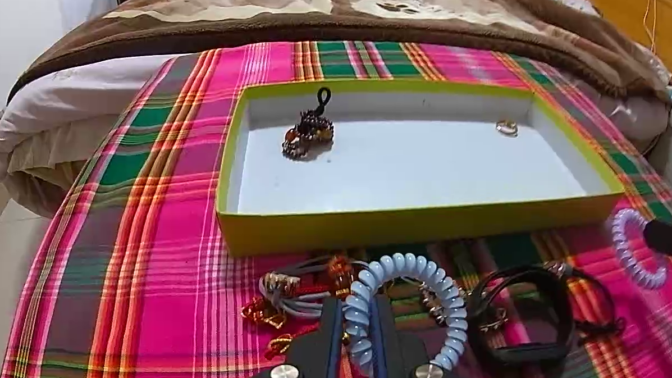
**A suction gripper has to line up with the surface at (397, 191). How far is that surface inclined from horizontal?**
0°

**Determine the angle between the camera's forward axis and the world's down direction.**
47°

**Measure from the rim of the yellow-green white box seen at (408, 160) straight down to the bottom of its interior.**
3.1 cm

